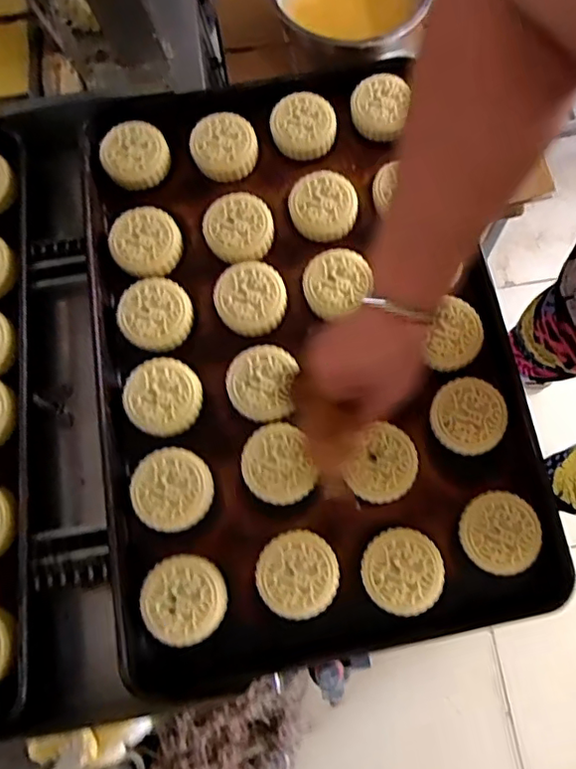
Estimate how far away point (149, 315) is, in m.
0.56
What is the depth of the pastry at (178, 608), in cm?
49.2
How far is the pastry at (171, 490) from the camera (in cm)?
51.7
